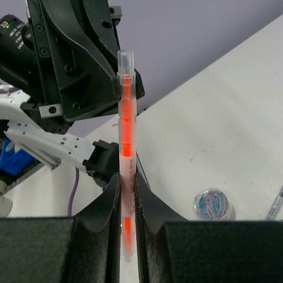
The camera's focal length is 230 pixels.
Q: So how far away from us is the surface at (x=272, y=172) in this picture? Tell me briefly.
A: That's 16.6 inches.
Q: the orange pen at (x=126, y=118) further than 3 inches from cam
(yes/no)
A: yes
Q: Which is closest to the camera between the surface at (x=170, y=200) and the surface at (x=44, y=59)? Tell me briefly.
A: The surface at (x=44, y=59) is closer to the camera.
Q: Which one is closer up, the surface at (x=157, y=183) or the surface at (x=231, y=71)? Tell me briefly.
A: The surface at (x=157, y=183), it seems.
Q: For this photo, is the surface at (x=243, y=103) or the surface at (x=146, y=50) closer to the camera? Tell me briefly.
A: It's the surface at (x=243, y=103).
